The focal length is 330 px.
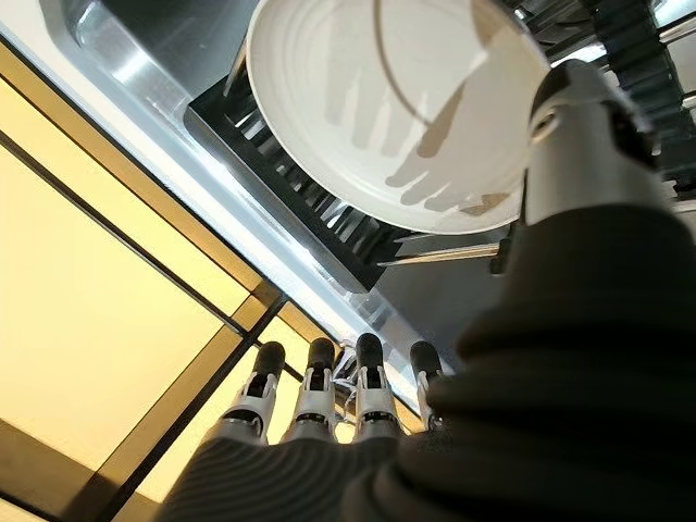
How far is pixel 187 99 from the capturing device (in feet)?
0.767

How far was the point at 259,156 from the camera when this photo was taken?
25.1 centimetres

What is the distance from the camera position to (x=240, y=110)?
0.241 meters

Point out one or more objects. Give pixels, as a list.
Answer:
- plate (370,98)

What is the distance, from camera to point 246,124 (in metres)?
0.243

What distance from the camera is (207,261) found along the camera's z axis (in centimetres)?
37.0

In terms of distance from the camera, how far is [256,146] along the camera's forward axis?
9.80 inches

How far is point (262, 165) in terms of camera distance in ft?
0.828
